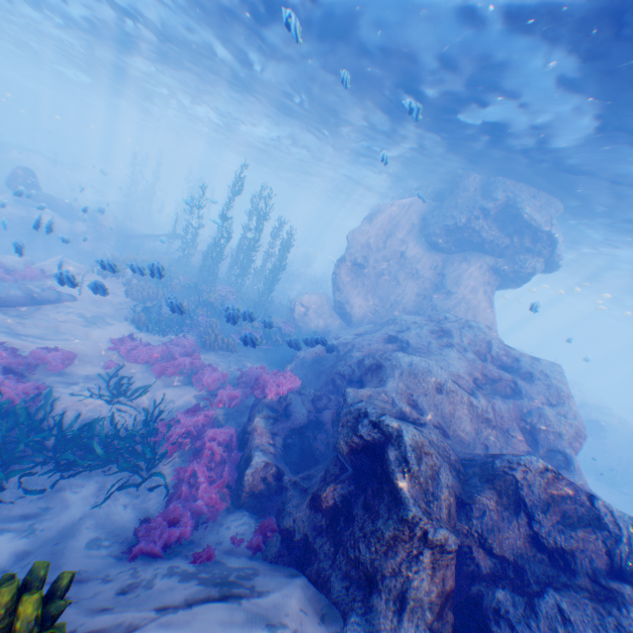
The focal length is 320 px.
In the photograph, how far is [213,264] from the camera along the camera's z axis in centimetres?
1861

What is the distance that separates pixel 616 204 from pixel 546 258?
11.2ft

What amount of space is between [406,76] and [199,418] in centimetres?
1337

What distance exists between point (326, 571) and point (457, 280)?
50.3 feet

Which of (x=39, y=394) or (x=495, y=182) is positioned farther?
(x=495, y=182)

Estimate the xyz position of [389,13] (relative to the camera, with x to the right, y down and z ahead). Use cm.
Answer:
(204, -852, 889)

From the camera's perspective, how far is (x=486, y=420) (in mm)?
8602

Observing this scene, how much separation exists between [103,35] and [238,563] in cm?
2797

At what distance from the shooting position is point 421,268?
58.7ft

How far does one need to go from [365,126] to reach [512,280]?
11.7 m

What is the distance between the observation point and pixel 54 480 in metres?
6.39

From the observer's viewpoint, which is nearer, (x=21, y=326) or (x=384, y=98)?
(x=21, y=326)

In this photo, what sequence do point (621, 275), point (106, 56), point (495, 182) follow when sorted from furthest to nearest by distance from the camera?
point (621, 275), point (106, 56), point (495, 182)

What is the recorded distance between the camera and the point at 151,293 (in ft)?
53.0

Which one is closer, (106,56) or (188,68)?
(188,68)

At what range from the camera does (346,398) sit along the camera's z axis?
7.05 metres

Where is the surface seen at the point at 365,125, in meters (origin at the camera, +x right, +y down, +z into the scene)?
(2.61, -10.21, 16.89)

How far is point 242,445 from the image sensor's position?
26.0 feet

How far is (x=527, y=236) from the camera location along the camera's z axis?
15.9 m

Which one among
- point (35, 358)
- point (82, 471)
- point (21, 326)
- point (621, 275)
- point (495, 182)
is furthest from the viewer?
point (621, 275)

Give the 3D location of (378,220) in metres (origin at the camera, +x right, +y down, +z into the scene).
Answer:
(3.71, -5.79, 19.00)

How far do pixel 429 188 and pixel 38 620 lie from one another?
22689 mm

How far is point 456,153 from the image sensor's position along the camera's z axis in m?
15.9
